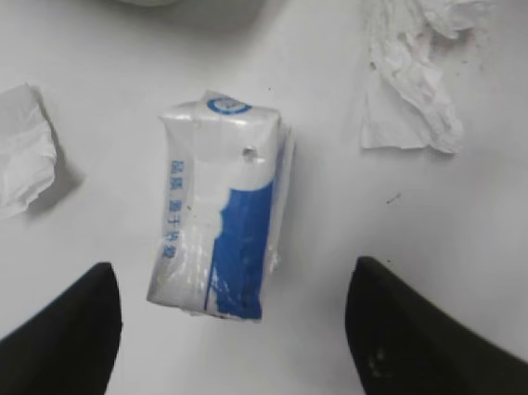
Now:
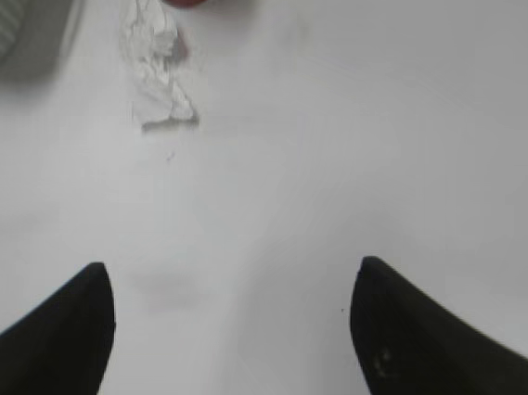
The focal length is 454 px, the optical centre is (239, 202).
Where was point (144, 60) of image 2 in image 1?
[402, 39]
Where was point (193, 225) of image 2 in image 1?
hidden
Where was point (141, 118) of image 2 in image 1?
[377, 135]
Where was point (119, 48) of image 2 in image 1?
[361, 9]
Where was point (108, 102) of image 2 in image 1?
[321, 91]
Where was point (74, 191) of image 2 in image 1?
hidden
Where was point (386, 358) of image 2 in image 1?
on the gripper
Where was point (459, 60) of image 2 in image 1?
out of view
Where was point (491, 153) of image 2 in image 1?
out of view
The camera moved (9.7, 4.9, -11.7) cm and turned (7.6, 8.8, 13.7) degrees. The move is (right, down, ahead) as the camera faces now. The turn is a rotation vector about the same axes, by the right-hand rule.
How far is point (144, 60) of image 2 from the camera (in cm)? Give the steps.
In image 1: (402, 39)
Lens distortion: small
With the camera's turn undone = (402, 39) rotated by (-7.6, -8.8, -13.7) degrees = (290, 85)
Disparity in x = 290 − 144 = 146 px
Pixels from centre = 290 − 239 = 51 px
Depth = (focal length × move right − pixels from centre × move ahead) ÷ disparity = (454 × 9.7 − 51 × (-11.7)) ÷ 146 = (4403.8 − (-596.7)) ÷ 146 = 5000.5 ÷ 146 = 34.2 cm
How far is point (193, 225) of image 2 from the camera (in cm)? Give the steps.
In image 1: hidden, so can't triangulate
Estimated depth ≈ 36.1 cm
